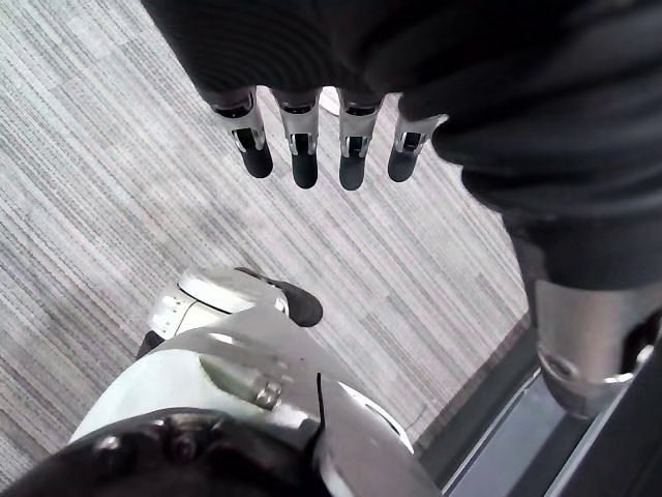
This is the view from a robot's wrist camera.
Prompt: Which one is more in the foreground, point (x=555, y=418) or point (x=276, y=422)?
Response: Of the two, point (x=555, y=418) and point (x=276, y=422), the one nearest the camera is point (x=276, y=422).

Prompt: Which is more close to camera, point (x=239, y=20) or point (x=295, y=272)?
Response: When point (x=239, y=20) and point (x=295, y=272) are compared by distance to the camera, the closer is point (x=239, y=20).

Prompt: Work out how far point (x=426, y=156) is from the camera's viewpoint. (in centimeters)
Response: The scene depth at point (x=426, y=156) is 66.0 cm.

